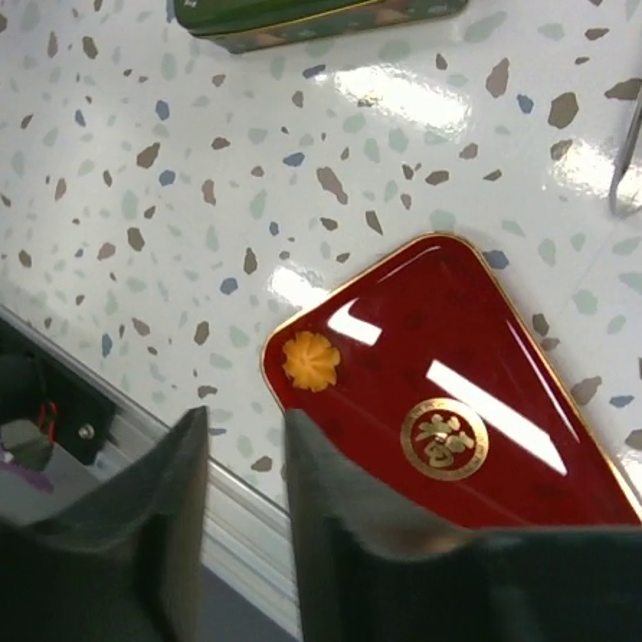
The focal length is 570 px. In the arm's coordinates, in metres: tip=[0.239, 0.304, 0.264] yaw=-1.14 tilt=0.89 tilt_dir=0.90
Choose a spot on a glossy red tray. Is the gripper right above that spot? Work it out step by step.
Glossy red tray: pixel (419, 370)
Going straight down, the gripper lands at: (434, 344)
Gap right in the picture ≈ -0.010 m
Gap up in the picture ≈ -0.019 m
Picture right, in the arm's axes = (cos(yaw), sin(yaw)) = (cos(-1.14), sin(-1.14)) = (0.418, -0.909)
Picture up, in the arm's axes = (-sin(yaw), cos(yaw)) = (0.909, 0.418)
Move = gap right × picture right + gap up × picture up = -0.010 × (0.418, -0.909) + (-0.019) × (0.909, 0.418) = (-0.021, 0.001) m
Target = tip + move = (0.239, 0.304) + (-0.021, 0.001) = (0.218, 0.305) m
Distance to move = √((-0.021)² + 0.001²) = 0.021 m
Lined up (within 0.02 m)? 0.021 ≥ 0.02, so no
